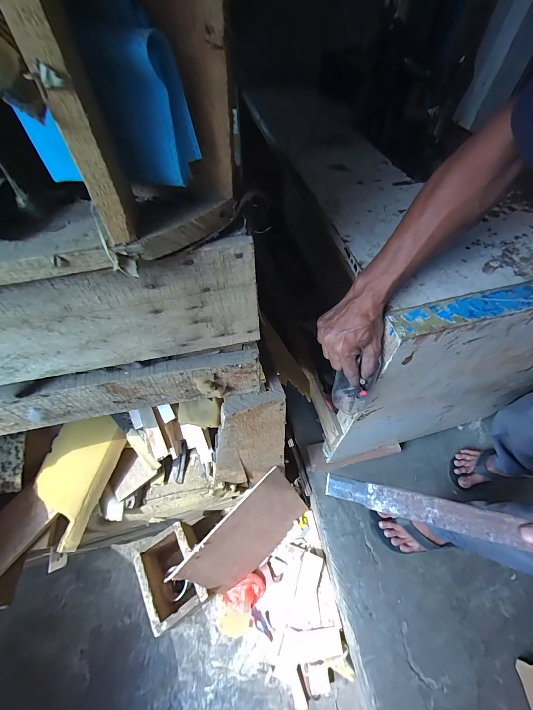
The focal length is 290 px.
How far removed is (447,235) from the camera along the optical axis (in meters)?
0.353

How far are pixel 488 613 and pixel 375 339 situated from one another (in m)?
0.857

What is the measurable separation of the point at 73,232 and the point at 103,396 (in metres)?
0.250

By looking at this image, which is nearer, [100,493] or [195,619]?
[100,493]

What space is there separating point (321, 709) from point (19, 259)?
3.784 ft

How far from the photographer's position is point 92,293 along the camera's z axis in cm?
27.9

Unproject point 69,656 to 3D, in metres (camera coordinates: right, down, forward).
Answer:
(-0.526, 0.802, 0.865)

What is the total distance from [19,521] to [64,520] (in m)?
0.083

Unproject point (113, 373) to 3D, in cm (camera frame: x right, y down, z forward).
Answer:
(-20.0, 2.1, 39.4)

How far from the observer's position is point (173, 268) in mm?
275

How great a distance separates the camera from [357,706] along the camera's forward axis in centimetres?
77.8

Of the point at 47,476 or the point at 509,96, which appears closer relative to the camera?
the point at 47,476

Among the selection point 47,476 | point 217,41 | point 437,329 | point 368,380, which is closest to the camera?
point 217,41

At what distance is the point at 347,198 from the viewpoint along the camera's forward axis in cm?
59.1

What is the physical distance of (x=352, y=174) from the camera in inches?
25.50

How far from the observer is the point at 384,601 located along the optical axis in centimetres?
78.0

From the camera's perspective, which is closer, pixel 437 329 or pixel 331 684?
pixel 437 329

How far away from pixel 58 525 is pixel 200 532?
0.451 m

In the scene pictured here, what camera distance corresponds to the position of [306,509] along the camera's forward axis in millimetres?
956

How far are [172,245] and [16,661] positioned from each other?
1248 millimetres

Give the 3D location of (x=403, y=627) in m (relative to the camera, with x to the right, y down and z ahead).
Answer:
(0.341, 0.667, 0.756)

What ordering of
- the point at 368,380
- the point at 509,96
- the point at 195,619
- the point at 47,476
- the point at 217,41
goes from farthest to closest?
the point at 509,96
the point at 195,619
the point at 47,476
the point at 368,380
the point at 217,41

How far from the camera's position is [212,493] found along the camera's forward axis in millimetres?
759
